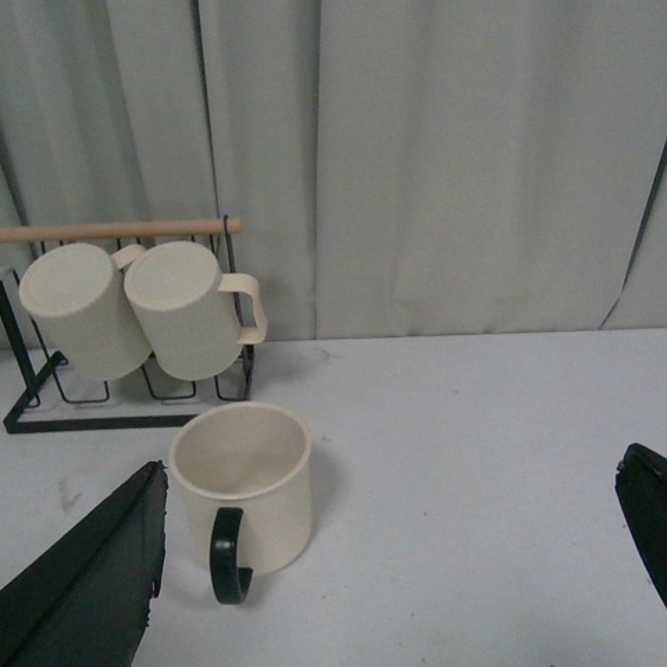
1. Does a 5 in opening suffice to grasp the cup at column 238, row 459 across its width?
Yes
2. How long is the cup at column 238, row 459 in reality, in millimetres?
118
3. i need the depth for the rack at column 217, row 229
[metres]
0.486
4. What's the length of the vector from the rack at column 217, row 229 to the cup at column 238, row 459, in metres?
0.199
